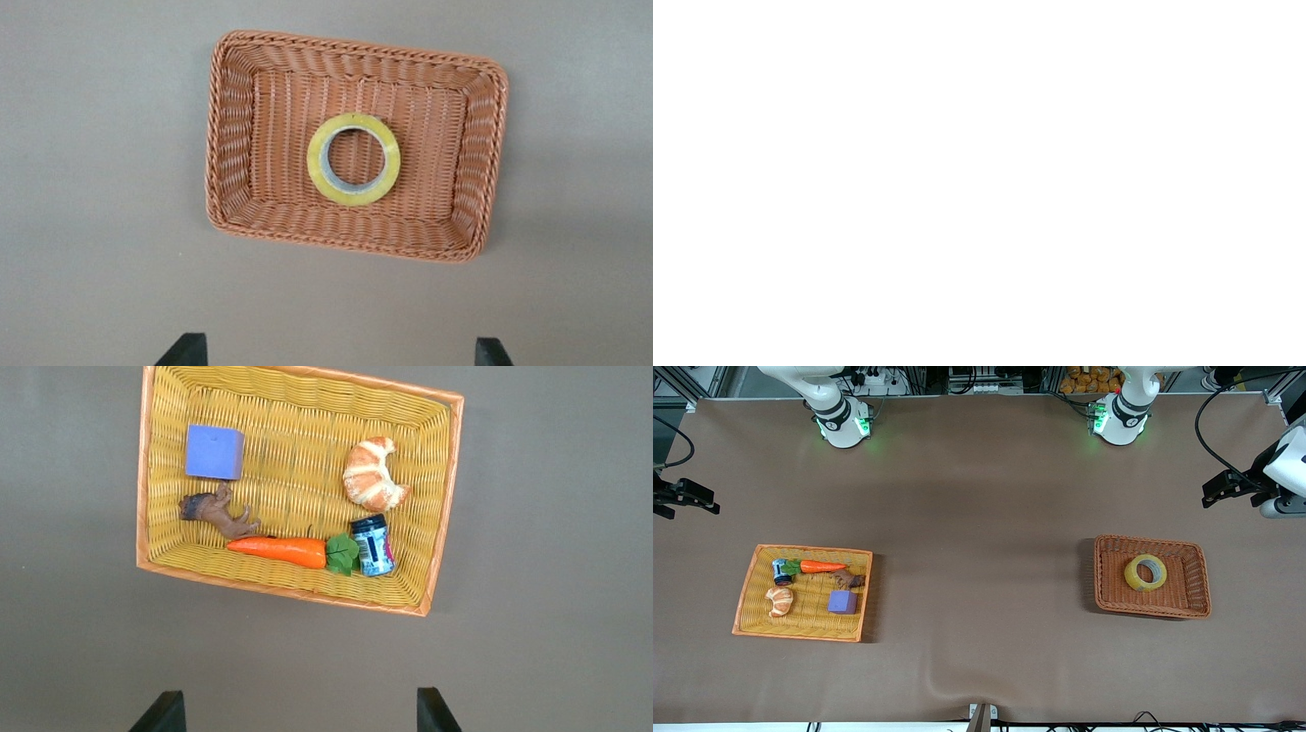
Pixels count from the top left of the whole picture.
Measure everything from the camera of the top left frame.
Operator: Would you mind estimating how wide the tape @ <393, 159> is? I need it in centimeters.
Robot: 11.1
